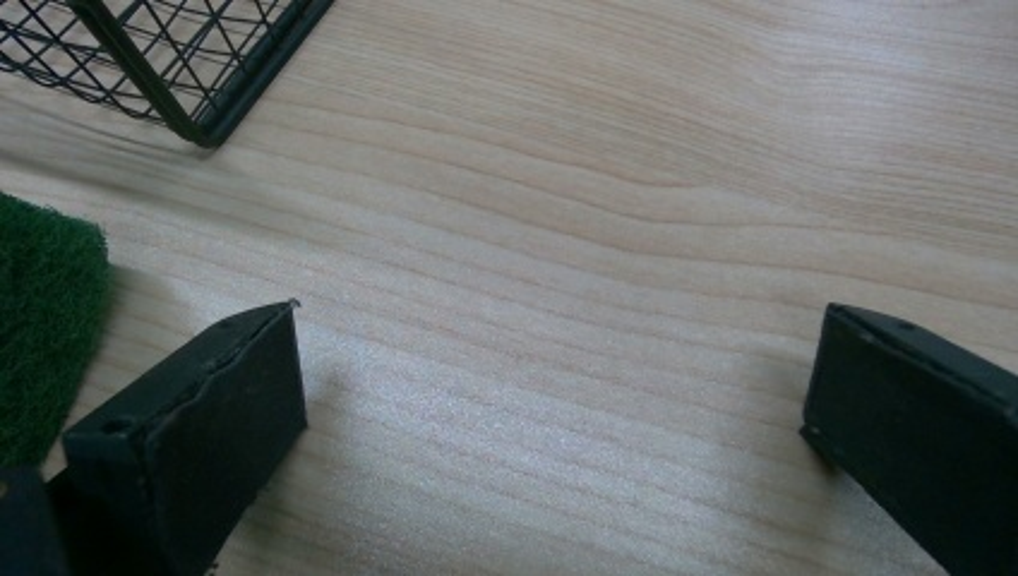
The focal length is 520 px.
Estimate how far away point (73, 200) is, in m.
0.119
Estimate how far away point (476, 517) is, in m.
0.088
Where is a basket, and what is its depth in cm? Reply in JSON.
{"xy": [174, 61], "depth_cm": 13.0}
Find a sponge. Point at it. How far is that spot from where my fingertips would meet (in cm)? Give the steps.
Where the fingertips would meet: at (549, 318), depth: about 11.2 cm
Sponge: at (54, 265), depth: about 9.0 cm
Ahead = object depth - fingertip depth = 9.0 - 11.2 = -2.2 cm
Right of the fingertips: about -8.7 cm
Down from the fingertips: about -1.0 cm
Total distance = sqrt(ahead^2 + right^2 + down^2) = sqrt((-2.2)^2 + (-8.7)^2 + (-1.0)^2) = 9.0 cm
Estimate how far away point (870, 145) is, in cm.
12.5
